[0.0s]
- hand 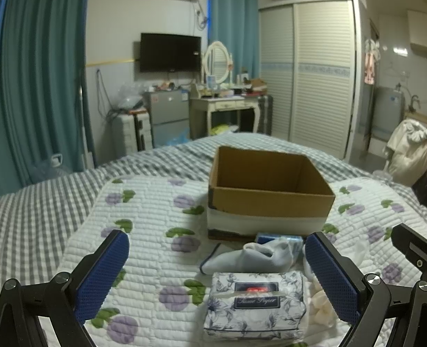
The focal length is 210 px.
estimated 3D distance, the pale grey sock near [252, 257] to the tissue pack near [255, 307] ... 73 millimetres
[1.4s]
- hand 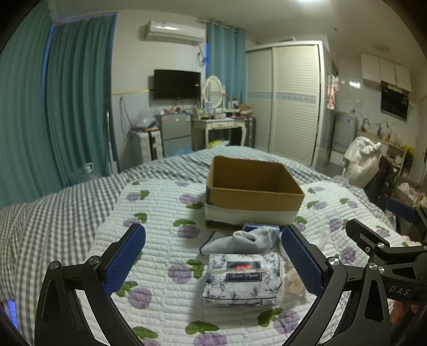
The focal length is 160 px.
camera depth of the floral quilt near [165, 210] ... 407 millimetres
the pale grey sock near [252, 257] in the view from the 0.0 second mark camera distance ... 261 millimetres
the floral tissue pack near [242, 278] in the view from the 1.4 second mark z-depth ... 203 millimetres
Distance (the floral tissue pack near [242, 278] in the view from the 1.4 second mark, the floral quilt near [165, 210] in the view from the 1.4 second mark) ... 268 millimetres
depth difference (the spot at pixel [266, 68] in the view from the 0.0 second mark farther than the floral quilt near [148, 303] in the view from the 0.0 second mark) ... 2421 millimetres
